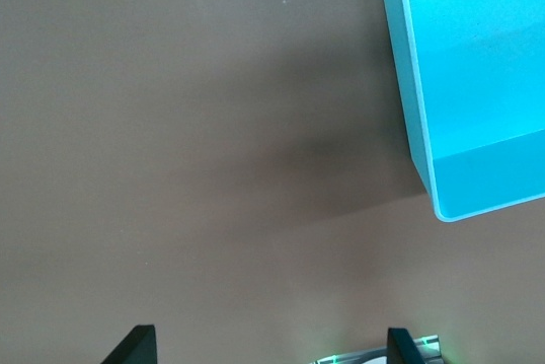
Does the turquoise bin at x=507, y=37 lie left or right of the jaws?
Pretty sure it's right.
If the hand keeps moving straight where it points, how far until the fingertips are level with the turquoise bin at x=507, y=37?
8.6 inches from the fingertips.
